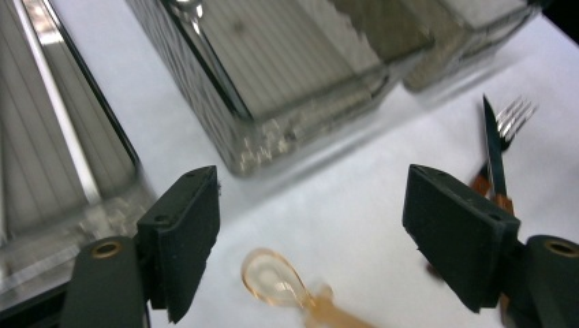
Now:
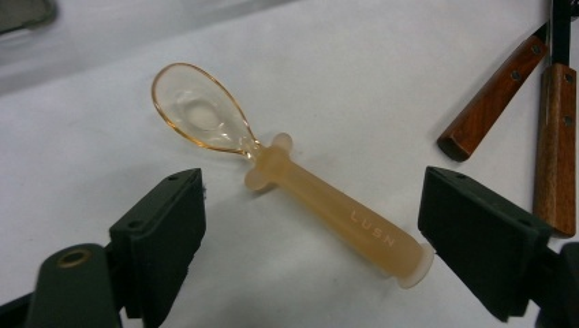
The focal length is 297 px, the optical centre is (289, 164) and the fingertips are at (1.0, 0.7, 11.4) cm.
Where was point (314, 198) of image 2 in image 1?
out of view
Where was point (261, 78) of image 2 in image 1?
[303, 240]
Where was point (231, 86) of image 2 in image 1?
[285, 252]
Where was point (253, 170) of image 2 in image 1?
[308, 316]
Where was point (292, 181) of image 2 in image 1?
[338, 321]
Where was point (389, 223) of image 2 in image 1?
out of view
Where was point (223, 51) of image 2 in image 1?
[274, 223]
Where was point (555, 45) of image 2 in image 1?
[495, 182]
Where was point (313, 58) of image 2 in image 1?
[334, 216]
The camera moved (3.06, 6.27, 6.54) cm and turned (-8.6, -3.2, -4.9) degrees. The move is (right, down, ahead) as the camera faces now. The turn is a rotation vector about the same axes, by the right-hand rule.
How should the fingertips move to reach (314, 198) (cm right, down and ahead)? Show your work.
In image 1: out of view, so can't triangulate
Depth ≈ 12.0 cm
Right of the camera = (x - centre x) · depth / focal length = (314 - 289) · 12.0 / 297 = 1.0 cm
Down from the camera = (y - centre y) · depth / focal length = (198 - 164) · 12.0 / 297 = 1.4 cm
Offset = (right, down, depth) - fingertips = (1.0, 1.4, 12.0) - (1.0, 0.7, 11.4) = (0.0, 0.7, 0.6) cm
Would closing now pinch that exact spot? yes
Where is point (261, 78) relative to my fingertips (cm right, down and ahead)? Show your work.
In image 1: (303, 240)
Lens distortion: small
Without the rotation = (303, 240) rotated by (8.6, 3.2, 4.9) degrees = (315, 196)
Shift in y = 196 - 78 = 118 px
Pixels from centre = 196 - 164 = 32 px
Depth = (focal length · move down - pixels from centre · move ahead) / shift = (297 · 6.27 - 32 · 6.54) / 118 = (1862.19 - 209.28) / 118 = 1652.91 / 118 = 14.0 cm
Right of the camera = (x - centre x) · depth / focal length = (261 - 289) · 14.0 / 297 = -1.3 cm
Down from the camera = (y - centre y) · depth / focal length = (78 - 164) · 14.0 / 297 = -4.1 cm
Offset = (right, down, depth) - fingertips = (-1.3, -4.1, 14.0) - (1.0, 0.7, 11.4) = (-2.3, -4.8, 2.6) cm
Would closing now pinch that exact spot? no
